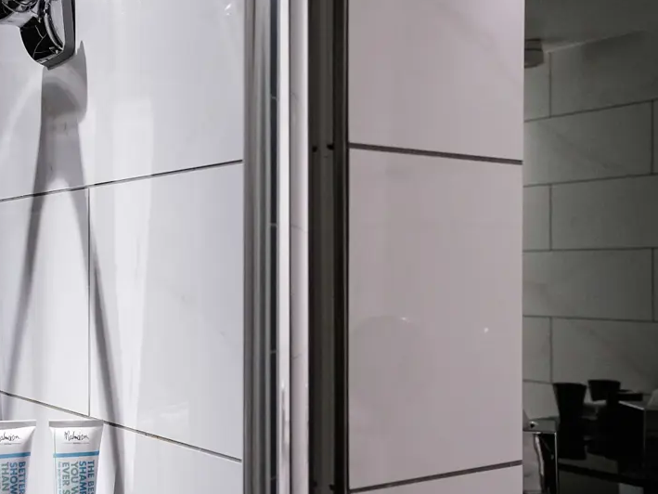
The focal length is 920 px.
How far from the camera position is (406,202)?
67cm

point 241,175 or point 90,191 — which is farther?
point 90,191

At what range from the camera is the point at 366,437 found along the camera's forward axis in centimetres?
65

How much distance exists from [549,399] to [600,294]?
9 centimetres

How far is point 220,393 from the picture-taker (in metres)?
0.70

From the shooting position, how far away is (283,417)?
65 centimetres

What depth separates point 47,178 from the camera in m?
0.95

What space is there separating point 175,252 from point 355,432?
8.5 inches

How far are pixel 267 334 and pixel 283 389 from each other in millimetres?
40

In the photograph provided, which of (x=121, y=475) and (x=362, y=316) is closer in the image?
(x=362, y=316)

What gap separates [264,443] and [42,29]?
50 centimetres

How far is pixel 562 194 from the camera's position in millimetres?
721

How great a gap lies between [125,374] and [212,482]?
0.16 metres

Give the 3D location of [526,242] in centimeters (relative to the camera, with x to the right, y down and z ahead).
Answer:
(15, 0, 72)

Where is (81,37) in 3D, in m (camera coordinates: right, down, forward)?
(-0.24, -0.21, 0.89)

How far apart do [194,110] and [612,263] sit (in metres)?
0.34

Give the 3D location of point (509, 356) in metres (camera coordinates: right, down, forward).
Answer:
(0.13, 0.08, 0.71)

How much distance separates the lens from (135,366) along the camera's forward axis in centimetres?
80

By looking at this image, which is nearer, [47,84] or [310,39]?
[310,39]

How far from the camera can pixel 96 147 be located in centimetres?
86

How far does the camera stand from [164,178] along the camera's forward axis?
30.0 inches
